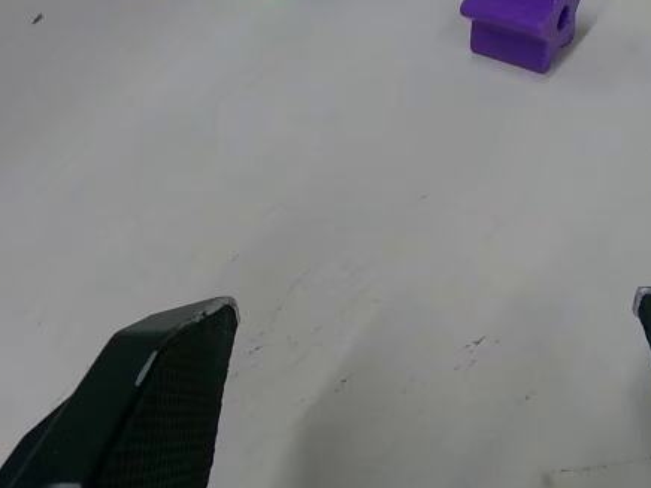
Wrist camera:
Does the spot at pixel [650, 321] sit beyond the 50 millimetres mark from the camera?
yes
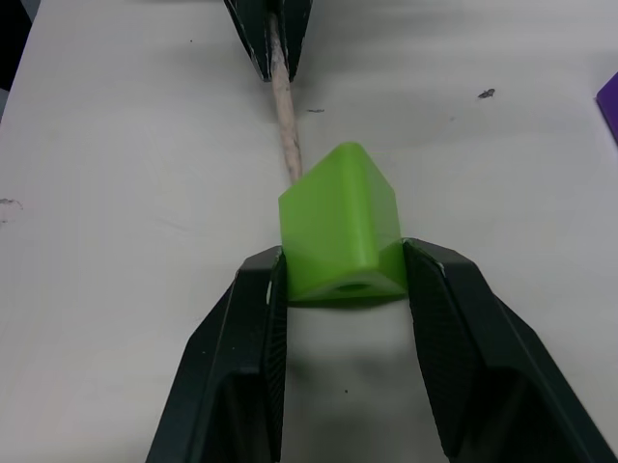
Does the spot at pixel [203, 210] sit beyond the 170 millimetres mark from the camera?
no
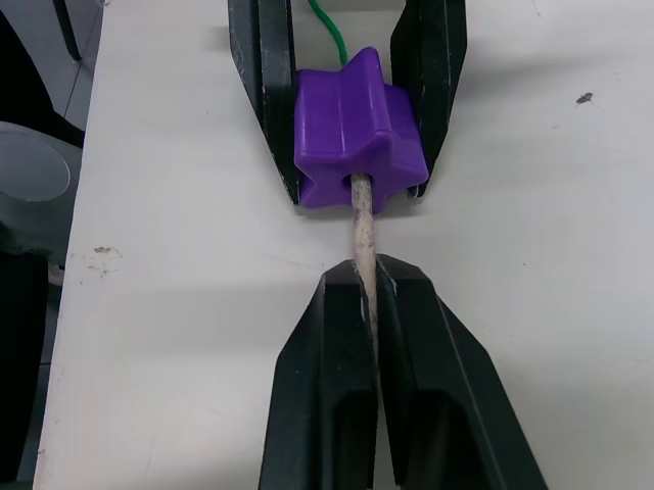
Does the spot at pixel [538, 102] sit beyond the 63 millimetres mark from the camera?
yes
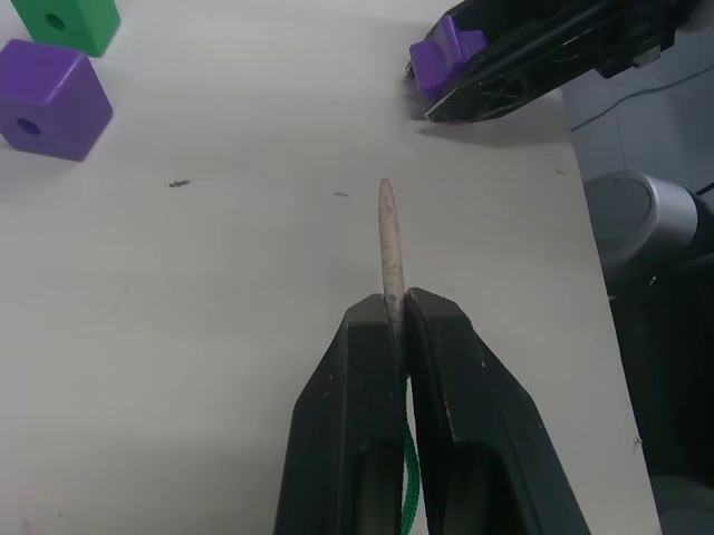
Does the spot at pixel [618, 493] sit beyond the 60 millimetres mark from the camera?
yes
